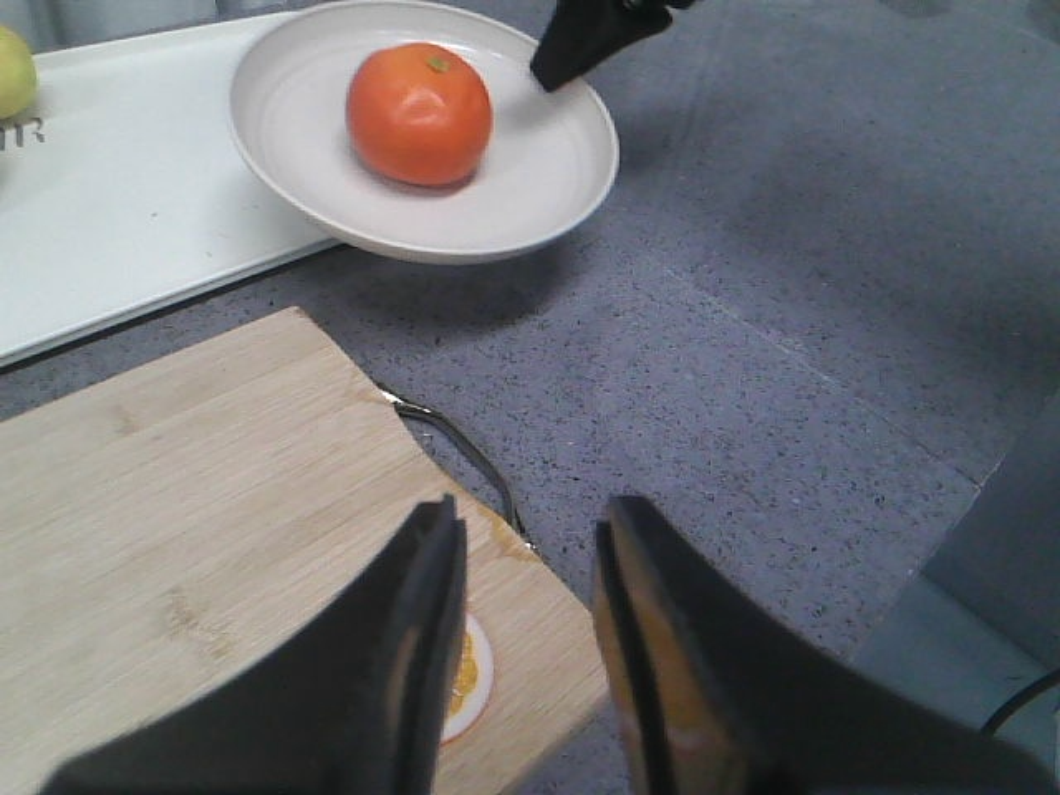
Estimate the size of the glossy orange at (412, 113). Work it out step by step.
Physical size: about 7.1 cm
Edges: (346, 113), (491, 113)
Size in the image = 491 - 346 = 145 px
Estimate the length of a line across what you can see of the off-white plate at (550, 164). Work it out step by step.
Physical size: about 19.1 cm
Edges: (234, 82), (611, 182)
Size in the image = sqrt((611 - 234)^2 + (182 - 82)^2) = 390 px
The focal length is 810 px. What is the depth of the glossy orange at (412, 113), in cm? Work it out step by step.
Distance from the camera = focal length * physical size / size in the image = 810 * 7.1 / 145 = 39.7 cm
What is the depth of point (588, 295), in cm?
47.5
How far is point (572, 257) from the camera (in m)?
0.500
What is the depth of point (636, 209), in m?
0.547
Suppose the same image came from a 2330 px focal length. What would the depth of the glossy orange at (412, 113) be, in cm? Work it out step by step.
Distance from the camera = focal length * physical size / size in the image = 2330 * 7.1 / 145 = 114.1 cm
